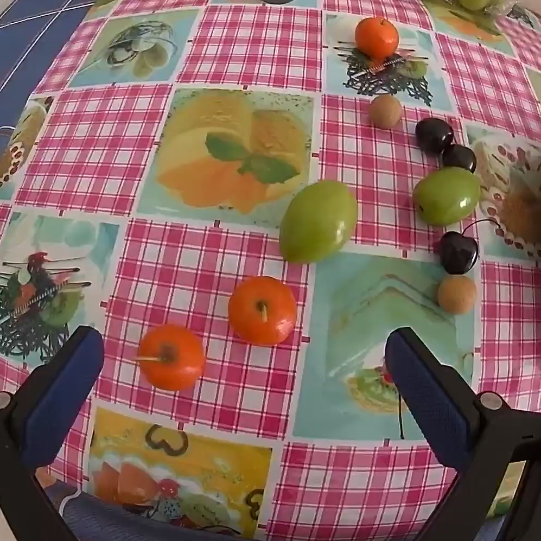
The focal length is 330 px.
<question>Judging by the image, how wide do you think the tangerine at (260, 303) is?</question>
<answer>36 millimeters</answer>
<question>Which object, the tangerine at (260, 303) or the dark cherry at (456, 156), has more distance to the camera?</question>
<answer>The dark cherry</answer>
